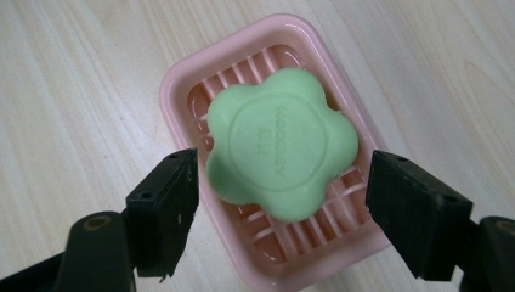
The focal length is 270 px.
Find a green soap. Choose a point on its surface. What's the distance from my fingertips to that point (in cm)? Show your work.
Where the fingertips would meet: at (277, 161), depth ~ 11.2 cm
Green soap: at (284, 149), depth ~ 10.3 cm
Ahead = object depth - fingertip depth = 10.3 - 11.2 = -0.9 cm
Right of the fingertips ~ 0.2 cm
Down from the fingertips ~ -0.5 cm
Total distance = sqrt(ahead**2 + right**2 + down**2) = sqrt((-0.9)**2 + 0.2**2 + (-0.5)**2) = 1.0 cm
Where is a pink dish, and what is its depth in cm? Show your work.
Location: (284, 254)
Edge pixels: (224, 40), (339, 270)
Span in the image = sqrt((339 - 224)**2 + (270 - 40)**2) = 257 px
Physical span ~ 12.0 cm
Distance = focal length * physical span / span in the image = 270 * 12.0 / 257 = 12.6 cm
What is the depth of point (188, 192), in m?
0.086
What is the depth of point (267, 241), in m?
0.136
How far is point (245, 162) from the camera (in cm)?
10.4
